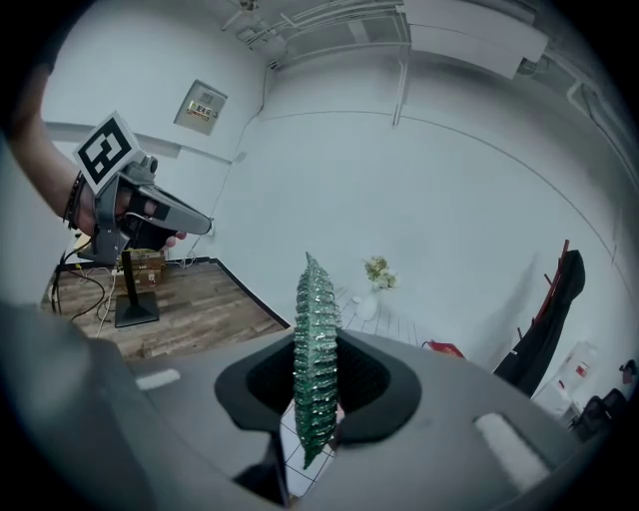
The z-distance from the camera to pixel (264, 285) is 5.0 feet.
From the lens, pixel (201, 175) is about 4.5 feet away.
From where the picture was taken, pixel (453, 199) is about 2.4 feet away.
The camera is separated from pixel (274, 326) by 4.6 feet.
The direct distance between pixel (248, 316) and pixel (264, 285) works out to 1.2 feet.
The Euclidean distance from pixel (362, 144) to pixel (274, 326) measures 5.8 feet.
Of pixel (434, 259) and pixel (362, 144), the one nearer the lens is pixel (434, 259).
